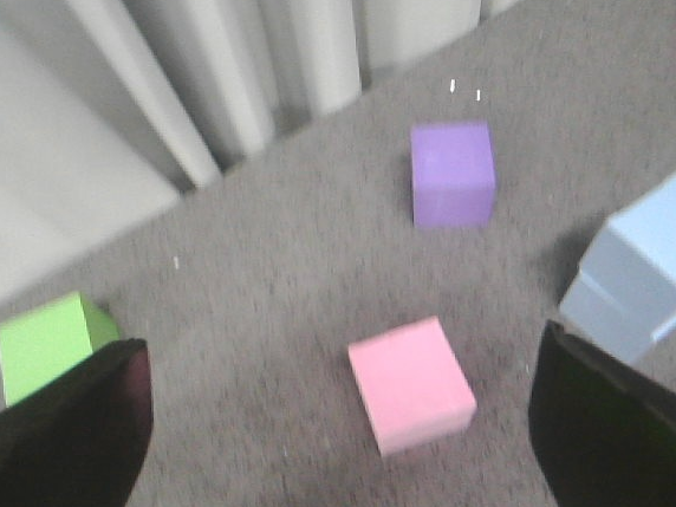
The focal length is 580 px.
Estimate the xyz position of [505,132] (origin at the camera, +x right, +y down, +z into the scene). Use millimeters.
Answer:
(148, -107, 511)

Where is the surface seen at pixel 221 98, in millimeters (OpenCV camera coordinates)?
(-99, -131, 489)

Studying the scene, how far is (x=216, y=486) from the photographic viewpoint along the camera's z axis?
39.7 centimetres

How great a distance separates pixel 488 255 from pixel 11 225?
1.204ft

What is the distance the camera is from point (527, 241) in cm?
45.8

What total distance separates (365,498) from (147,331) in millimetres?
207

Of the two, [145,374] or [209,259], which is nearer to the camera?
[145,374]

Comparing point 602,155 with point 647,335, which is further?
point 602,155

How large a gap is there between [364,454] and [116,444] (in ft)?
1.073

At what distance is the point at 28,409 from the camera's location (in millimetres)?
76

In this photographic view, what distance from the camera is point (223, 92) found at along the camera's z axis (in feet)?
1.579

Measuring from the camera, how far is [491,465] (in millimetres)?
385

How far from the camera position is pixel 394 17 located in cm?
53.9

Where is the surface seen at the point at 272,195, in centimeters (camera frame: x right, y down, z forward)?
(-5.8, -5.1, 50.6)

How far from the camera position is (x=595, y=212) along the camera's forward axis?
0.464 m

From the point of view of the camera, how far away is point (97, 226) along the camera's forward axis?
489mm

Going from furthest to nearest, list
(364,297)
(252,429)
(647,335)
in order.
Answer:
(364,297), (252,429), (647,335)

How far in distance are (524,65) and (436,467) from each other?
14.67 inches

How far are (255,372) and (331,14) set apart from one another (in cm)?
29.2

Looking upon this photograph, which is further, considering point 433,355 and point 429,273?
point 429,273

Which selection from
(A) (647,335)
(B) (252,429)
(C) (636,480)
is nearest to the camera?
(C) (636,480)

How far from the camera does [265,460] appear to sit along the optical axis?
402mm

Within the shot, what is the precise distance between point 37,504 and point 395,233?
414mm
